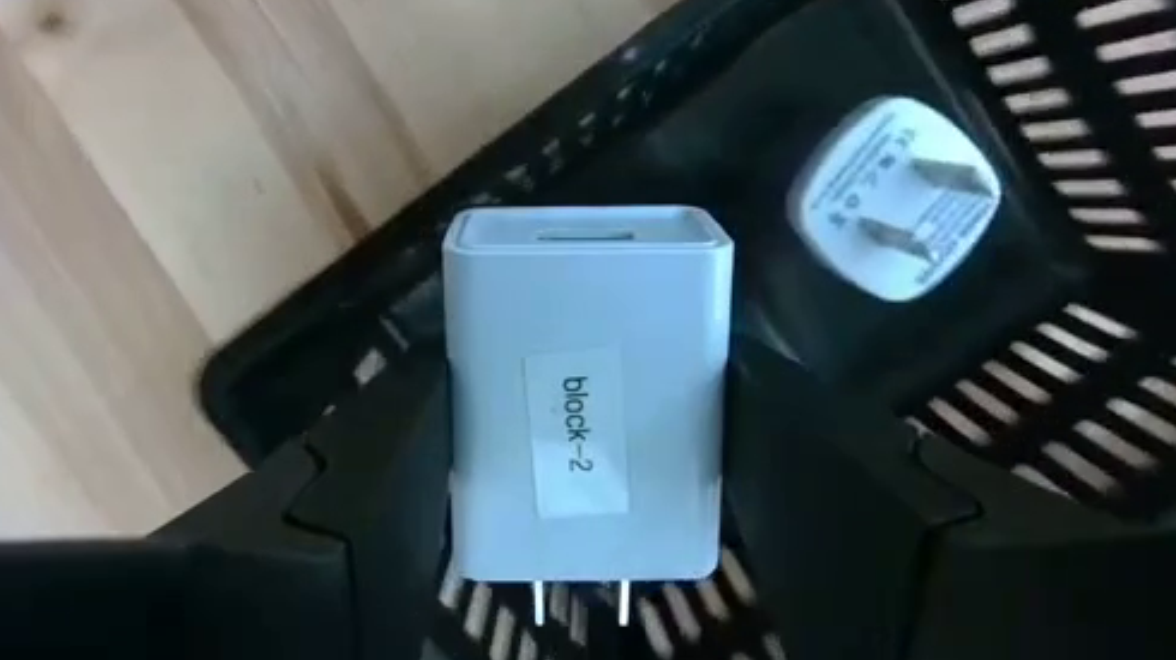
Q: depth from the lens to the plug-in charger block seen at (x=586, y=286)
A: Close to 0.095 meters.
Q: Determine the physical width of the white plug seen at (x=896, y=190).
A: Around 0.030 meters, I'd say.
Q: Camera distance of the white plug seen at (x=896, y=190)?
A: Estimated at 0.129 meters.
